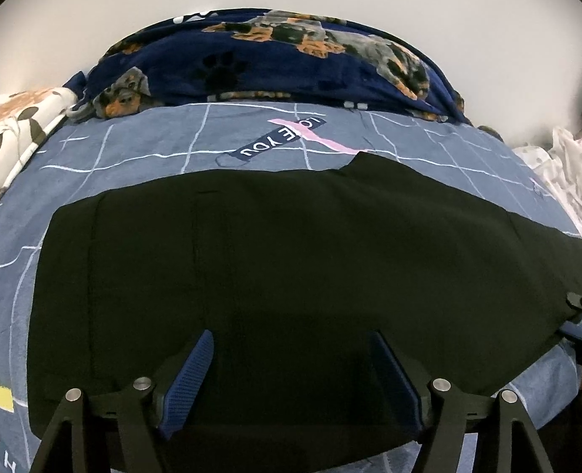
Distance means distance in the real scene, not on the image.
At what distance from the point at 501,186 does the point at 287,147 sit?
0.37 meters

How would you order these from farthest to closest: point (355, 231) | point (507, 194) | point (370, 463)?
1. point (507, 194)
2. point (355, 231)
3. point (370, 463)

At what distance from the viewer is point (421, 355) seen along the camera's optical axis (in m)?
0.12

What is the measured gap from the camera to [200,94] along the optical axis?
13.02 inches

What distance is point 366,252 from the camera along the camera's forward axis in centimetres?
15.6

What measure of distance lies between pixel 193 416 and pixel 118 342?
0.05 m

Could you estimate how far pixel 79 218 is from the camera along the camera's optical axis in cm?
12.6

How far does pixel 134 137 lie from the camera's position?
25.6cm

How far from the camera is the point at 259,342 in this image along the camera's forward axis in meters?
0.11

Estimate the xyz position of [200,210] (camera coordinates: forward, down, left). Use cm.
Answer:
(14.8, -1.6, 5.4)

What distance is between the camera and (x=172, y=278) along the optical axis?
0.404 feet

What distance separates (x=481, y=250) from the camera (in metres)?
0.19

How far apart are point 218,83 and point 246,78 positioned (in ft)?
0.14

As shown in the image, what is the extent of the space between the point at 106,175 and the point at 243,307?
21.6 centimetres

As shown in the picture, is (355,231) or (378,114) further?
(378,114)

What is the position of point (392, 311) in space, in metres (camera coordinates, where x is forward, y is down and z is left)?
(0.136, 0.042, -0.059)

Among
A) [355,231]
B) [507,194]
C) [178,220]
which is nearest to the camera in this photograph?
[178,220]

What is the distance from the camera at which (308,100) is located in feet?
1.22

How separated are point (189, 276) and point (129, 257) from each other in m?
0.04

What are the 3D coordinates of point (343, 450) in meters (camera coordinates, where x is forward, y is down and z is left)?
(0.087, 0.098, -0.025)

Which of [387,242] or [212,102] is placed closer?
[387,242]

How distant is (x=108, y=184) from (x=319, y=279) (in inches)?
8.61

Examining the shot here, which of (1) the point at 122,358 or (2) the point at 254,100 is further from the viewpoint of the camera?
(2) the point at 254,100
